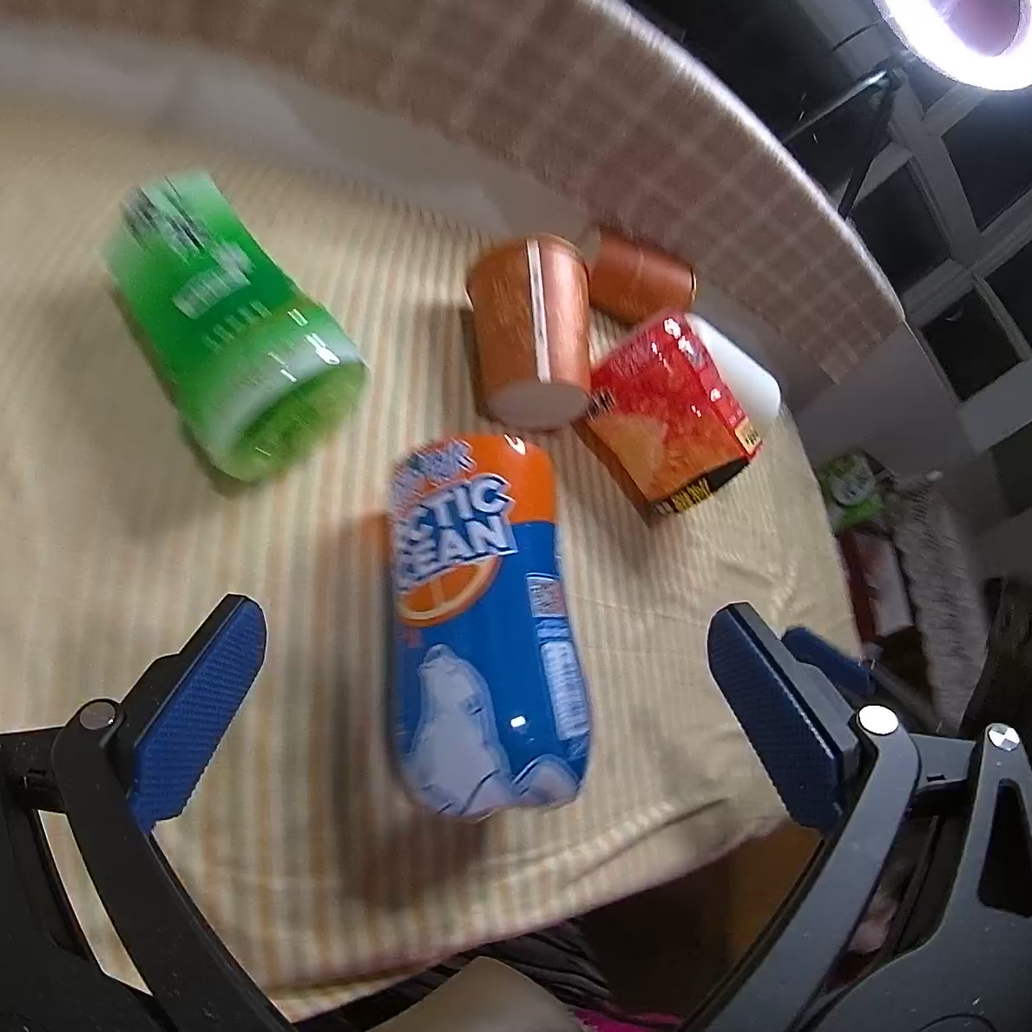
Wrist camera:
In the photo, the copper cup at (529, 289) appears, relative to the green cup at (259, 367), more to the right.
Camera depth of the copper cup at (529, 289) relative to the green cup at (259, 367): farther.
